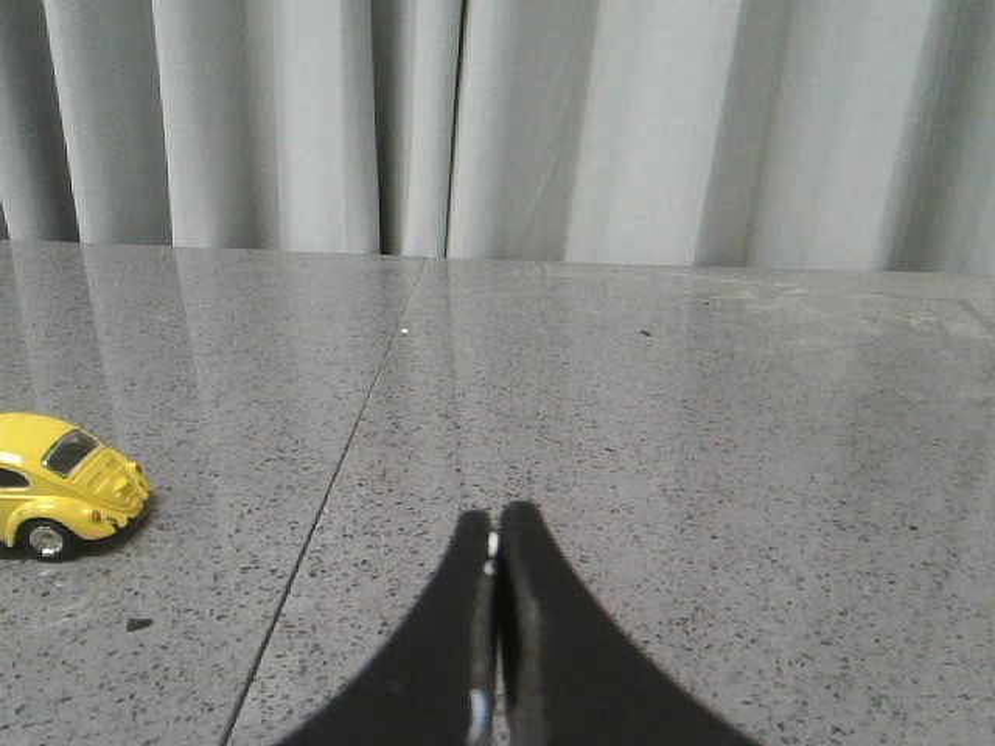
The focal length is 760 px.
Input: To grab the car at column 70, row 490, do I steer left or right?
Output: left
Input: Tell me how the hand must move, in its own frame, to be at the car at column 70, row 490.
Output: 15.3 cm left, then 6.9 cm down, then 13.9 cm forward
